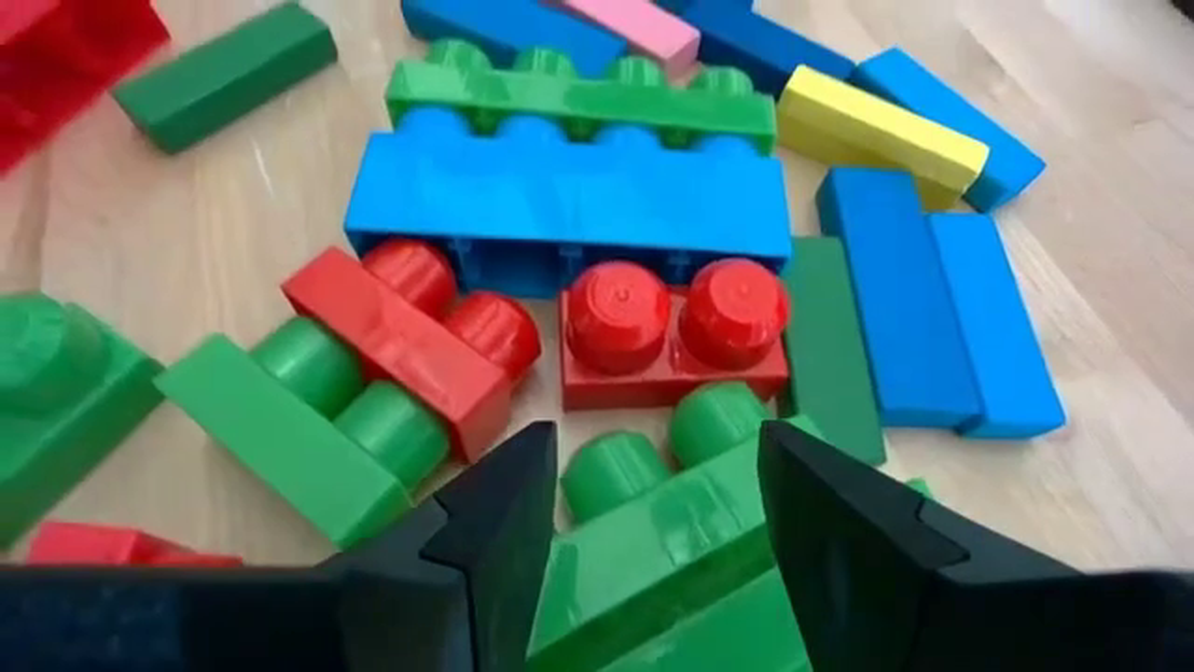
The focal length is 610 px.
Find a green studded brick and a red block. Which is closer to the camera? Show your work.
Green studded brick: at (715, 109), depth ~ 19.7 cm
Red block: at (657, 338), depth ~ 15.6 cm
Depths: 15.6 < 19.7
Closer: red block
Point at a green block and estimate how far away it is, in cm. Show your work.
Position in the image: (206, 90)
Edge pixels: (136, 124), (326, 29)
Size in the image = sqrt((326 - 136)**2 + (124 - 29)**2) = 212 px
Actual size ~ 7.4 cm
Distance from the camera = focal length * actual size / size in the image = 610 * 7.4 / 212 = 21.3 cm
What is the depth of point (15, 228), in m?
0.198
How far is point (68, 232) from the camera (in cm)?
19.8
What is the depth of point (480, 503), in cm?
7.3
